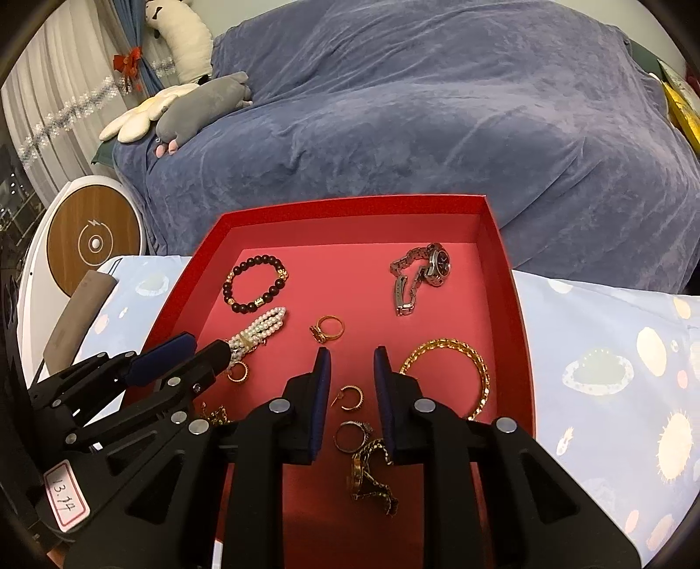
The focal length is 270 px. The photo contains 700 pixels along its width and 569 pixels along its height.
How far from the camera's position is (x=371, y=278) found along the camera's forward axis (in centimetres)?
21.5

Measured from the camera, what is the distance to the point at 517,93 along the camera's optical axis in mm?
490

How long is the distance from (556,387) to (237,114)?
1.089 m

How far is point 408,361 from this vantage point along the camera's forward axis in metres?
0.161

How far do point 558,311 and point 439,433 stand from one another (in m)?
0.160

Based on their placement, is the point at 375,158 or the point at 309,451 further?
the point at 375,158

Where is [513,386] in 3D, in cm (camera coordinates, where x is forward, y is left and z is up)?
(11.3, -8.4, -5.3)

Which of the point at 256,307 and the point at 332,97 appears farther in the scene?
the point at 332,97

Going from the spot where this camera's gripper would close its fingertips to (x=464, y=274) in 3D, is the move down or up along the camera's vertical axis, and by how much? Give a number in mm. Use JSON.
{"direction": "up", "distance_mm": 44}

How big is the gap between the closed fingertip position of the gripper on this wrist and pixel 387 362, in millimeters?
26

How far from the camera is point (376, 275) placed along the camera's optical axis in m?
0.215

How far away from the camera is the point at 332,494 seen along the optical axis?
0.389ft

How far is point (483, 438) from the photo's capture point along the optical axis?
6.6 cm

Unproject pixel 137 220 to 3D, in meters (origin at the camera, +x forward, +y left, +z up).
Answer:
(0.835, 0.881, 0.263)

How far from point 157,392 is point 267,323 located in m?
0.107

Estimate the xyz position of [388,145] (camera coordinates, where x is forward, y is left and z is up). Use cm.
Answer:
(52.5, -8.4, 30.1)

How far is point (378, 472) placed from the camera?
120 millimetres

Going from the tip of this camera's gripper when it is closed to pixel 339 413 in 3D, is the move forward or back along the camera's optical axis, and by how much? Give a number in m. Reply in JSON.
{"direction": "forward", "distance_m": 0.023}

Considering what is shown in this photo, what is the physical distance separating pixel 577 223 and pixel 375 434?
25.54 inches

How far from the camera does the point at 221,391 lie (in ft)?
0.571

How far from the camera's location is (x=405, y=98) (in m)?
0.526

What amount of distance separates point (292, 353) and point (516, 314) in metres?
0.148

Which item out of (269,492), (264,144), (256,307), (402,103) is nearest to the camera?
(269,492)

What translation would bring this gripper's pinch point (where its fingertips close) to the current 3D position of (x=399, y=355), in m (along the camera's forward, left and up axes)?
(0.041, -0.031, -0.010)

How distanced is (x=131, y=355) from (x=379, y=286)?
7.22 inches

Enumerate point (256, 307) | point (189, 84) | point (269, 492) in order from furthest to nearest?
point (189, 84) → point (256, 307) → point (269, 492)
